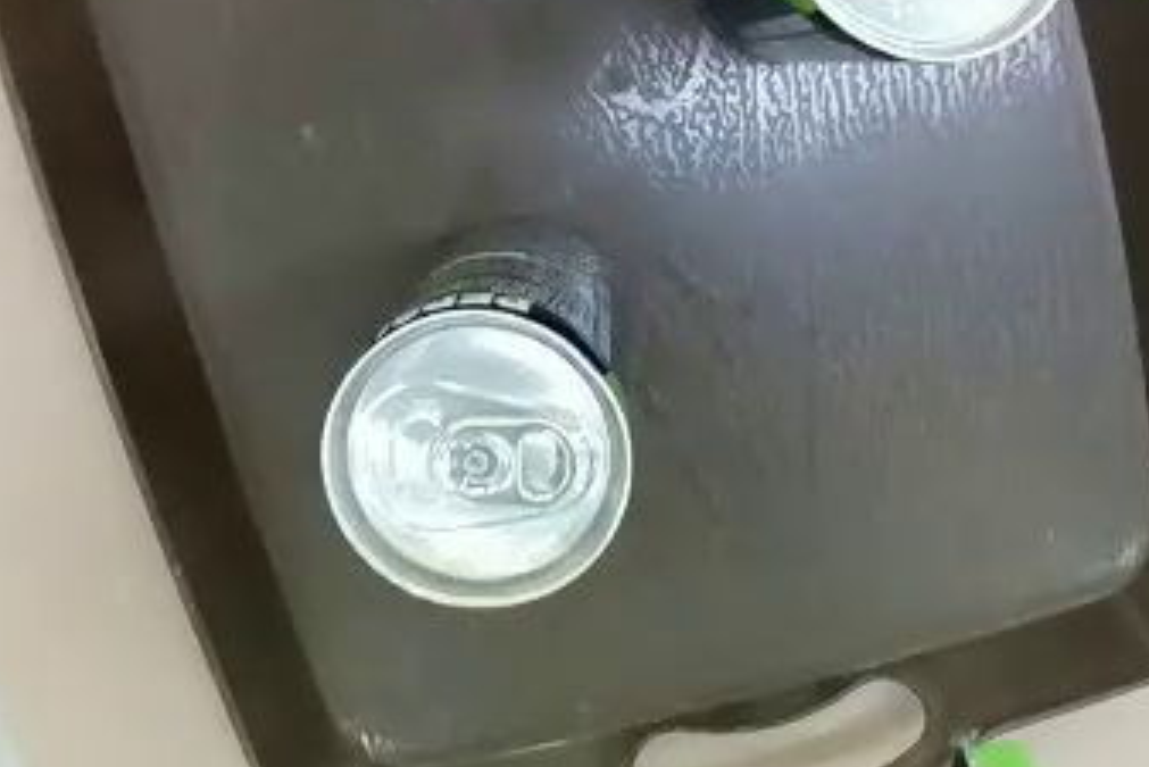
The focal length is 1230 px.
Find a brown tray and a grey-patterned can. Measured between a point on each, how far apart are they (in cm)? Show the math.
Brown tray: at (939, 465), depth: about 32.8 cm
Grey-patterned can: at (479, 438), depth: about 20.5 cm
Offset across the image: about 12.1 cm
Depth offset = 32.8 - 20.5 = 12.3 cm
Total distance = sqrt(offset across the image^2 + depth offset^2) = sqrt(12.1^2 + 12.3^2) = 17.3 cm
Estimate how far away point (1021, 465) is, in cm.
32.8
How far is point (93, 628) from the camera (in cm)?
35.2
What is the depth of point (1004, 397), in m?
0.321
